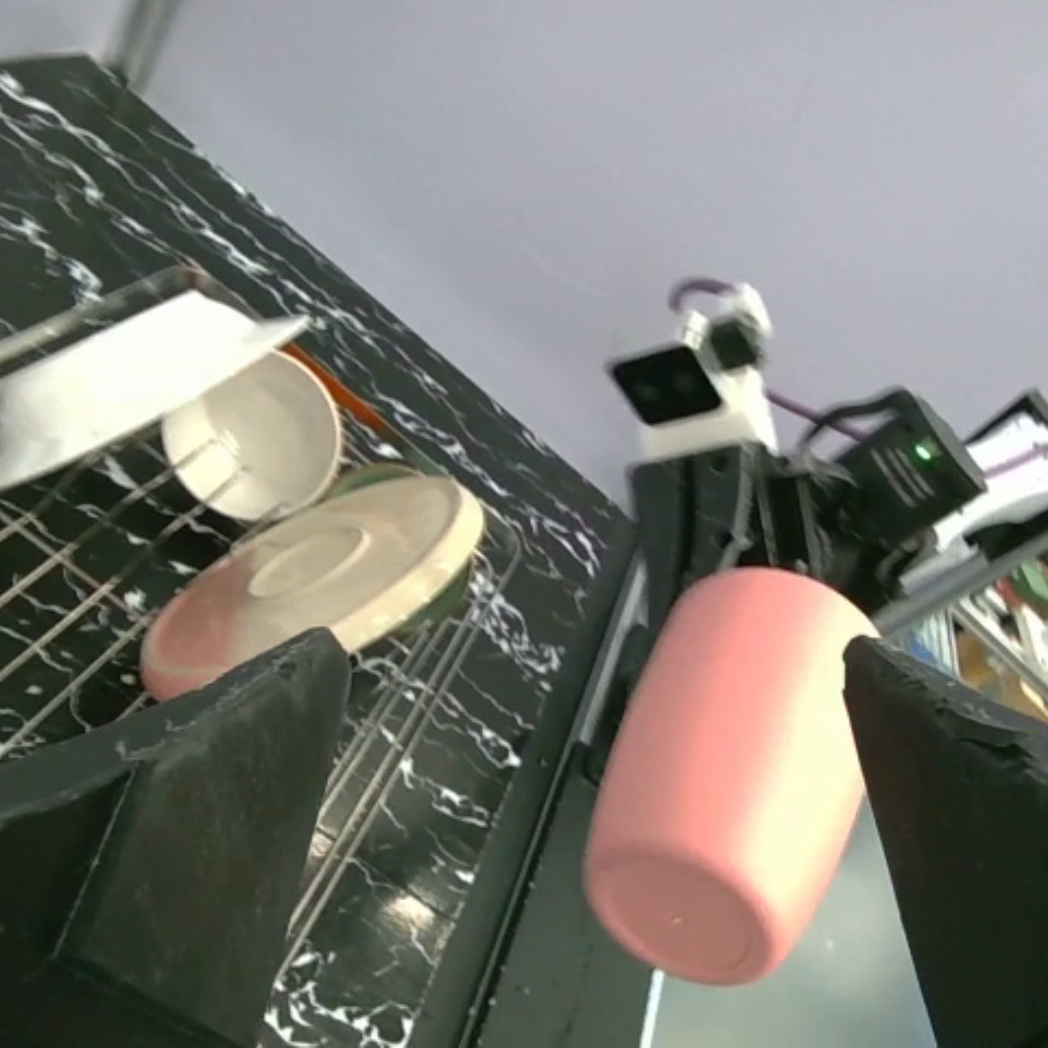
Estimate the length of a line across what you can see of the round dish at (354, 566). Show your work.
Actual size ≈ 19.7 cm
Edge pixels: (140, 670), (481, 510)
Size in the image = √((481 − 140)² + (670 − 510)²) = 377 px
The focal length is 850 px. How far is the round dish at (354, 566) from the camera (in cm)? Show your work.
Depth = focal length × actual size / size in the image = 850 × 19.7 / 377 = 44.4 cm
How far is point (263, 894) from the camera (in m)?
0.111
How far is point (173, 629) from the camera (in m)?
0.473
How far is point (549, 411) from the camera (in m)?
0.963
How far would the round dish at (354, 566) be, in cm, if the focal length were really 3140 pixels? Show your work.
Depth = focal length × actual size / size in the image = 3140 × 19.7 / 377 = 164.1 cm
